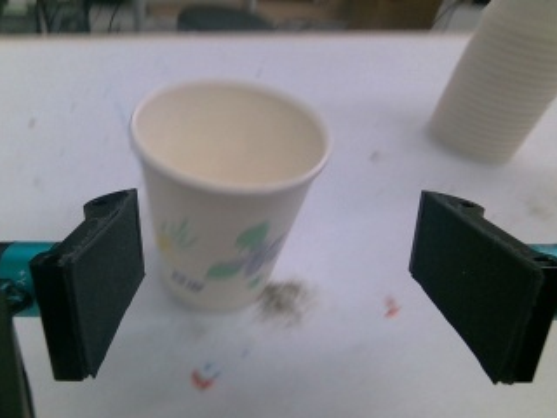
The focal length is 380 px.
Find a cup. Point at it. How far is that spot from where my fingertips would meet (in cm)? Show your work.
Where the fingertips would meet: at (276, 233), depth ≈ 11.4 cm
Cup: at (232, 190), depth ≈ 11.1 cm
Ahead = object depth - fingertip depth = 11.1 - 11.4 = -0.3 cm
Right of the fingertips ≈ -1.3 cm
Down from the fingertips ≈ -1.3 cm
Distance = √(ahead² + right² + down²) = √((-0.3)² + (-1.3)² + (-1.3)²) = 1.9 cm
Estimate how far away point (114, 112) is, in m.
0.287
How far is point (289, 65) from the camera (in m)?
0.402
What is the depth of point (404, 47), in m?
0.499
